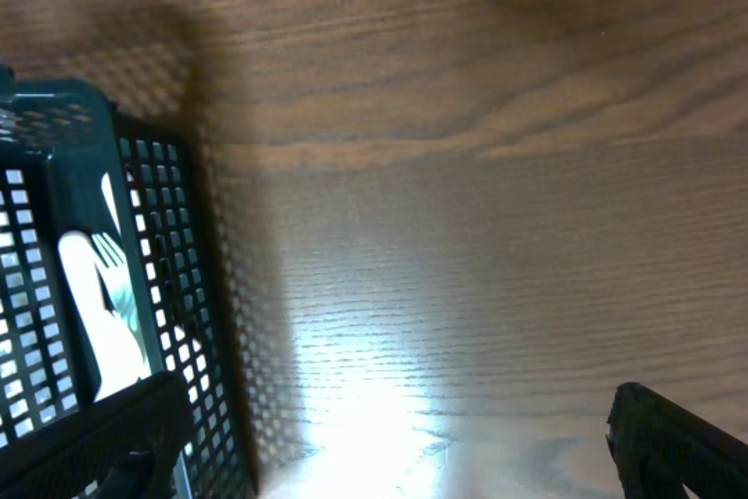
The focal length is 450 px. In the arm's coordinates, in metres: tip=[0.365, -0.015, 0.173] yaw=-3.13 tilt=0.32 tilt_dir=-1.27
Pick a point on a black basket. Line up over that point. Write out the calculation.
Black basket: pixel (45, 136)
Going straight down, the gripper lands at: (425, 267)
Error right in the image: about -0.219 m
Error up in the image: about 0.077 m
Image right, in the arm's axes = (cos(yaw), sin(yaw)) = (cos(-3.13), sin(-3.13)) = (-1.000, -0.012)
Image up, in the arm's axes = (-sin(yaw), cos(yaw)) = (0.012, -1.000)
Move = error right * image right + error up * image up = -0.219 * (-1.000, -0.012) + 0.077 * (0.012, -1.000) = (0.220, -0.074) m
Goal = tip + move = (0.365, -0.015) + (0.220, -0.074) = (0.585, -0.089) m
Length of the move = sqrt(0.220^2 + (-0.074)^2) = 0.232 m
Lined up to begin with (within 0.02 m)? 0.232 >= 0.02, so no
